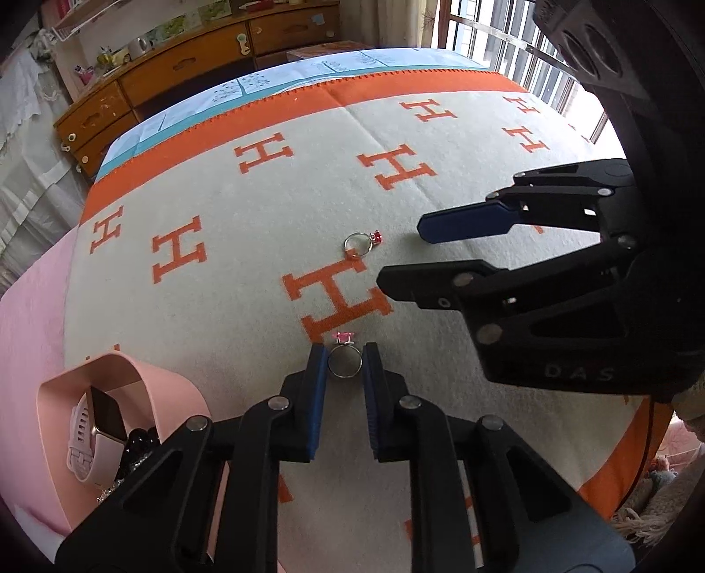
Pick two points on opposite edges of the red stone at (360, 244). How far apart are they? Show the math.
Actual size ≈ 2.2 cm
Edges: (343, 246), (381, 242)
Size in pixels = √((381 - 343)² + (246 - 242)²) = 38 px
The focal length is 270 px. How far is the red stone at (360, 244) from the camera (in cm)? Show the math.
Depth = focal length · actual size / size in pixels = 270 · 2.2 / 38 = 15.6 cm
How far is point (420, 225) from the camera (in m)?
0.150
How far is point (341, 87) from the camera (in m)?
0.265
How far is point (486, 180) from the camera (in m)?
0.185
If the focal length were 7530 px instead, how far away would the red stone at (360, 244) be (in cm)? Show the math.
Depth = focal length · actual size / size in pixels = 7530 · 2.2 / 38 = 435.9 cm
